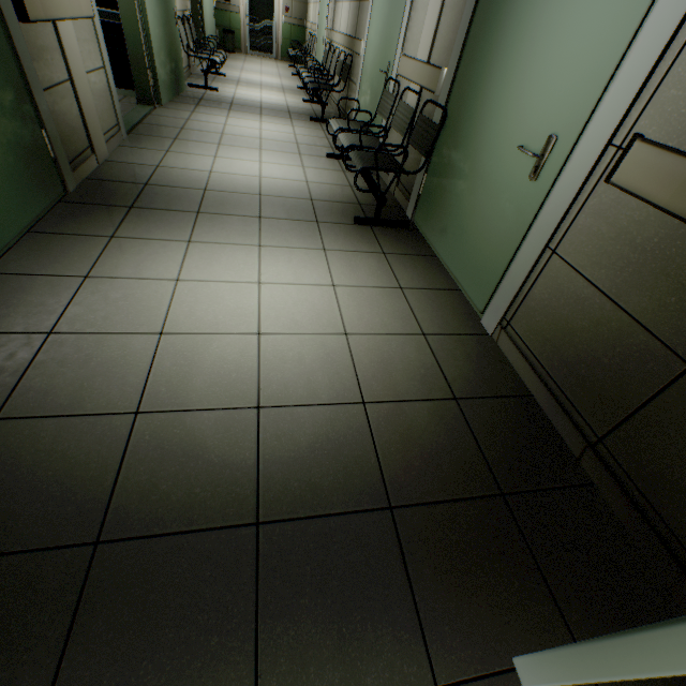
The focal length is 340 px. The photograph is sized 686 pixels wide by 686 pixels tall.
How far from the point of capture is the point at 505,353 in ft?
6.95

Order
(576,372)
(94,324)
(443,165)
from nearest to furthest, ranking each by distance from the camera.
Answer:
(576,372) < (94,324) < (443,165)

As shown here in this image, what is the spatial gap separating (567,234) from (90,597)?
7.76 ft

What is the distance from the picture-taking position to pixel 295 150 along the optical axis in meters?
4.57

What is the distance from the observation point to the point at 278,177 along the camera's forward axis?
375 cm

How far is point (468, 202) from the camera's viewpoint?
8.16 ft

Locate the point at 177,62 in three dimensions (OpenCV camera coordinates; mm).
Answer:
(-2682, -4539, 5555)

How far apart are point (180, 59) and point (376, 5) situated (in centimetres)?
339

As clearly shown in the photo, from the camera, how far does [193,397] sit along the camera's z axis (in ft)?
5.10

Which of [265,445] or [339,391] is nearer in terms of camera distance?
[265,445]

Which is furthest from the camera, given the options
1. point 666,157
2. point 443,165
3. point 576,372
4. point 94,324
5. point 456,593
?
point 443,165

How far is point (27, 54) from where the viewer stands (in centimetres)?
225

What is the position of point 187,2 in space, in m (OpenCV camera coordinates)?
(-3.15, -6.87, 6.93)

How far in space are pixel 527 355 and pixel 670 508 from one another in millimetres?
893

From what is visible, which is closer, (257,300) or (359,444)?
(359,444)

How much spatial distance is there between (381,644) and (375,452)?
0.63 meters

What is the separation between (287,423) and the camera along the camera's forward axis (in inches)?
60.2

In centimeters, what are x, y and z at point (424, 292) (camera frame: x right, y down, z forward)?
(60, -37, 251)

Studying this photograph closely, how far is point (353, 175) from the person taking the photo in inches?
165

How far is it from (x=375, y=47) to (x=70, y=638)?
599 centimetres

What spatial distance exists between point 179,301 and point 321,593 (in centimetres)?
165

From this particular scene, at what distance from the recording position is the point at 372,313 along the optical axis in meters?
2.22

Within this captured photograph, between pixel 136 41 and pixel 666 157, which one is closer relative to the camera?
pixel 666 157
